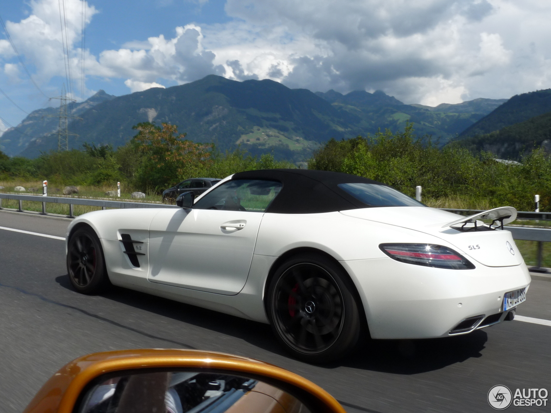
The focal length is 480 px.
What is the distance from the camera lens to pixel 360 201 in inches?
143

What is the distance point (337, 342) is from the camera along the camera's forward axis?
3150 millimetres

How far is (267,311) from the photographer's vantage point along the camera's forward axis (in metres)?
3.57

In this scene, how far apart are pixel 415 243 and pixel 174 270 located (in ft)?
7.12

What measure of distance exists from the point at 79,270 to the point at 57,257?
282 cm

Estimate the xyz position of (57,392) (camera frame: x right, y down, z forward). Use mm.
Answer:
(-512, 438, 1120)

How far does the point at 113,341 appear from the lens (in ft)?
12.3

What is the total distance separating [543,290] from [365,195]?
339 centimetres

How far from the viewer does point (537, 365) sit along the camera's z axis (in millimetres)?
3385

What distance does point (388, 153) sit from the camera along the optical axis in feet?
105

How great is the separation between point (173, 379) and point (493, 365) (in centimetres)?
289

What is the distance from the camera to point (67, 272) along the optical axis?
621 cm

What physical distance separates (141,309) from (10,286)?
2.04 m

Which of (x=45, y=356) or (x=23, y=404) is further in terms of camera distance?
(x=45, y=356)

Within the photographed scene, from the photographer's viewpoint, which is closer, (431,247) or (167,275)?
(431,247)

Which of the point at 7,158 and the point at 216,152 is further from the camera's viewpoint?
the point at 7,158

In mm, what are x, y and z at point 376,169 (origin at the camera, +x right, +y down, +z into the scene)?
(5150, -1900, 24266)

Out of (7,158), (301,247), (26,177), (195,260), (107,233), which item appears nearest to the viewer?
(301,247)

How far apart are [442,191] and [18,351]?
907 inches

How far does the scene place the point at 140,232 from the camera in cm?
455

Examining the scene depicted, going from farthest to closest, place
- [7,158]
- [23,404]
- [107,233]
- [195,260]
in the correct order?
1. [7,158]
2. [107,233]
3. [195,260]
4. [23,404]

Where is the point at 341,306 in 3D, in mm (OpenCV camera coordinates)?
(438, 667, 3172)

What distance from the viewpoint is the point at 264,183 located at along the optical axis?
408 centimetres
